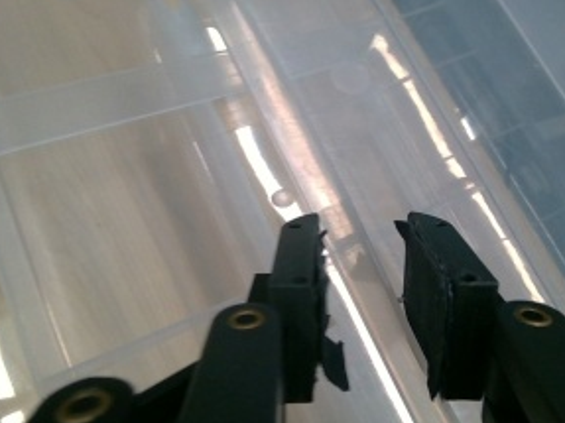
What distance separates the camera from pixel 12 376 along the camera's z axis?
23.9 cm

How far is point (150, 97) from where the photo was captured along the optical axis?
1.019 feet

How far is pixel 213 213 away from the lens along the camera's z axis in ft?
0.943

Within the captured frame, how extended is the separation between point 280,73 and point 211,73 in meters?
0.051

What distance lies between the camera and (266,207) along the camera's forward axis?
0.294m

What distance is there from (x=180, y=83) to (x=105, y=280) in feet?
0.482

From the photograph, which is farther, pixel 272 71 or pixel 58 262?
pixel 272 71

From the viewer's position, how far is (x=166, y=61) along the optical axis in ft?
1.058

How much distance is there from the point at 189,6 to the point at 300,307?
32.8 cm

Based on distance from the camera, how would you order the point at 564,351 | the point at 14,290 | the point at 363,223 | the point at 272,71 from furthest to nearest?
the point at 272,71
the point at 363,223
the point at 14,290
the point at 564,351

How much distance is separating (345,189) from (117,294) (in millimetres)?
162

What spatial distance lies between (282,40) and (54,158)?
0.186 m

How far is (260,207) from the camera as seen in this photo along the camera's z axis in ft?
0.964

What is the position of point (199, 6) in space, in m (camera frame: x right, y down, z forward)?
(-0.063, -0.160, 0.345)

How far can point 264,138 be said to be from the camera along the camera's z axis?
31.2 centimetres

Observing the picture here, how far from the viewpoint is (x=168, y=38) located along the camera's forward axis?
1.083ft

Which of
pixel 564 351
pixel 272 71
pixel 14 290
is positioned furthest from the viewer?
pixel 272 71

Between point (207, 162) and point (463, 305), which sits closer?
point (463, 305)

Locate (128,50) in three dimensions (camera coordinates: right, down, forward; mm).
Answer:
(-109, -116, 322)

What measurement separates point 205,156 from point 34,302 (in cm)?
13.2

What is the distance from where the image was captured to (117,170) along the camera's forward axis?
0.287 meters

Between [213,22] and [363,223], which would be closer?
[363,223]

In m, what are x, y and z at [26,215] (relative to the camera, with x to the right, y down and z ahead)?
(-0.150, 0.002, 0.269)
